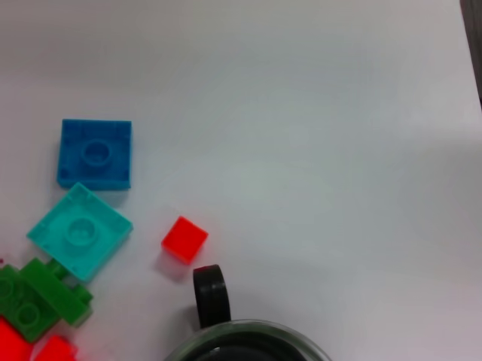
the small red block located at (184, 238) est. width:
0.015 metres
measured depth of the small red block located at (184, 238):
0.206 metres
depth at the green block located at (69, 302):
0.186 metres
